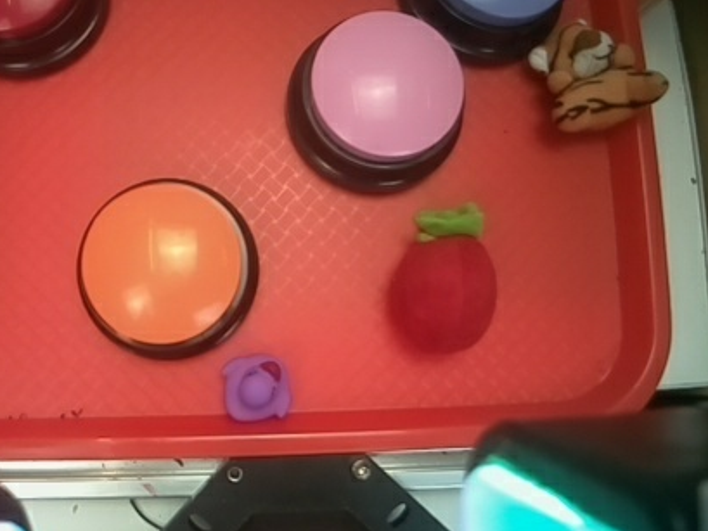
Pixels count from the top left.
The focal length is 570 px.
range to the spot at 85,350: 27 centimeters
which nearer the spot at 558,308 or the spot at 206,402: the spot at 206,402
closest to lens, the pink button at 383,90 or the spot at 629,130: the pink button at 383,90
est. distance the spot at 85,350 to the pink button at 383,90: 19 centimeters
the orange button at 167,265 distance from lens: 25 centimeters
